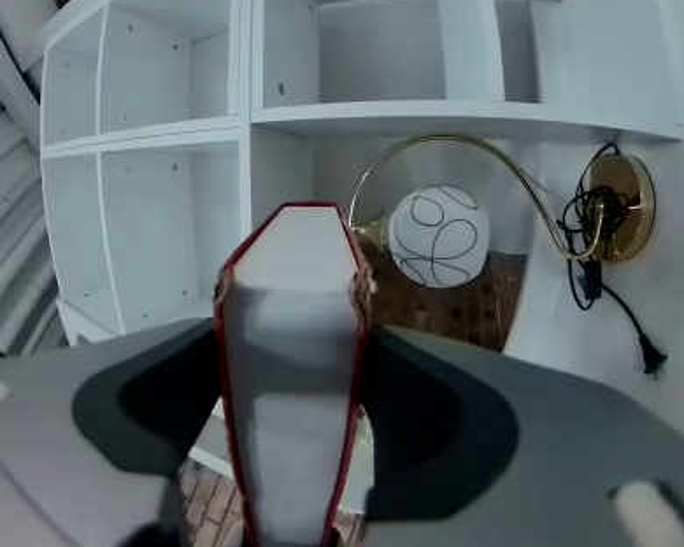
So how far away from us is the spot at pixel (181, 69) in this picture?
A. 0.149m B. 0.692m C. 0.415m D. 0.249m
C
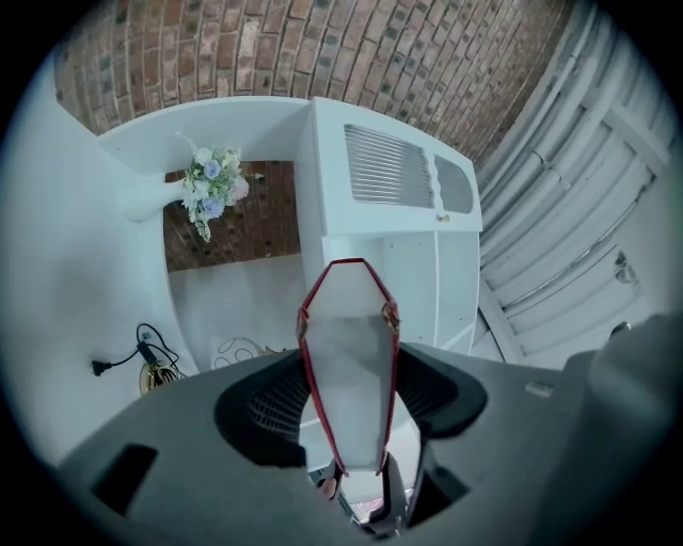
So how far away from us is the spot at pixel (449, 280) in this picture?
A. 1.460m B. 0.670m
B
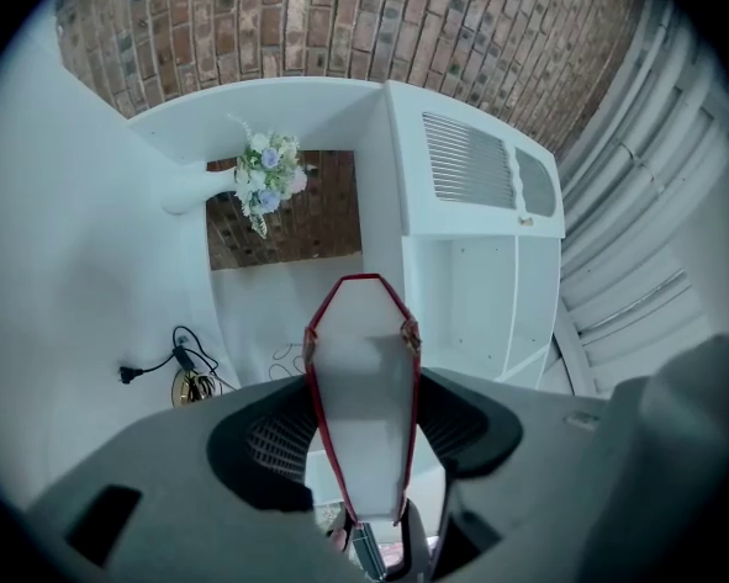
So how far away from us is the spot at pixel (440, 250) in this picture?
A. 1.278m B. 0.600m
B
